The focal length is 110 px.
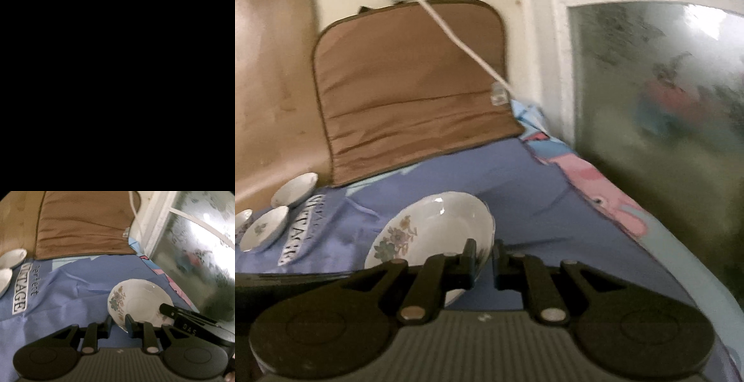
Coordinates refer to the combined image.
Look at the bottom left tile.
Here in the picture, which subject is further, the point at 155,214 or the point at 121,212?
the point at 155,214

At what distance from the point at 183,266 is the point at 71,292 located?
0.413 metres

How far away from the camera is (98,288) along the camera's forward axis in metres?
0.191

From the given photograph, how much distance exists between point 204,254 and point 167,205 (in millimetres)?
252

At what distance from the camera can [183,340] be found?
61mm

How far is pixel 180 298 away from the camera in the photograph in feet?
0.828

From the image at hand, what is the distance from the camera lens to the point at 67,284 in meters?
0.178

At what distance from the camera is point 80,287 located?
183 mm

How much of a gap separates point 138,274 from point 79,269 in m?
0.140

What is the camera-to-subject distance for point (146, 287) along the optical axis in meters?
0.179

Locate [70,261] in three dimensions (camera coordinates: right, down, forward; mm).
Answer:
(-122, -74, 242)

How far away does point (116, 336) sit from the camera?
14.0cm

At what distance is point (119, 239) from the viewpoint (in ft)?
1.325

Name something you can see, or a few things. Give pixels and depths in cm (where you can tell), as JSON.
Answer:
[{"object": "blue cloth", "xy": [61, 293], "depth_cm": 15.9}, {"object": "frosted window", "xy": [198, 254]}]

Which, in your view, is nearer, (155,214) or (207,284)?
(207,284)

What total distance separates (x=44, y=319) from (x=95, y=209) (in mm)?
337

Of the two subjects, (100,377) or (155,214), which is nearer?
(100,377)

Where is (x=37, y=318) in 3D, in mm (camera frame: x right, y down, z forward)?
(-114, 38, 116)
